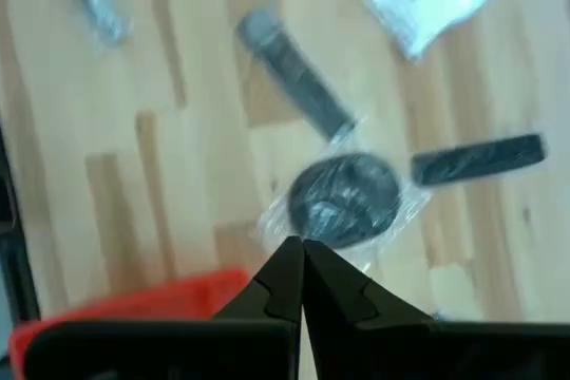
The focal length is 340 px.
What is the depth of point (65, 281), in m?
0.266
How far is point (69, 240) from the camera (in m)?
0.266
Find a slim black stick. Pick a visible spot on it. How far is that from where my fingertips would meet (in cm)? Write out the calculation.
Where the fingertips would meet: at (302, 250), depth ≈ 10.9 cm
Slim black stick: at (478, 158), depth ≈ 30.3 cm
Forward = object depth − fingertip depth = 30.3 − 10.9 = 19.4 cm
Right of the fingertips ≈ 17.6 cm
Down from the fingertips ≈ -4.8 cm
Distance = √(forward² + right² + down²) = √(19.4² + 17.6² + (-4.8)²) = 26.6 cm
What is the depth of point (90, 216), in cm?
26.8
